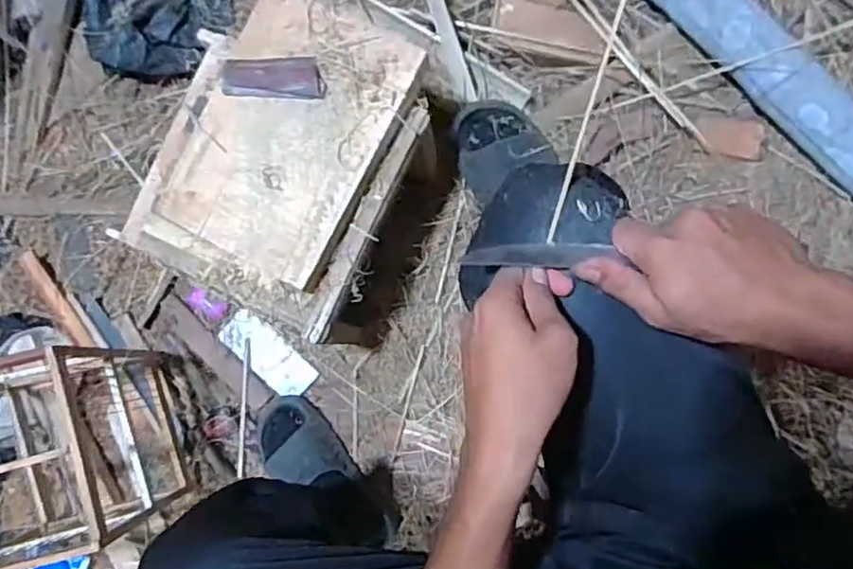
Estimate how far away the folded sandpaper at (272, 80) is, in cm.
66.9
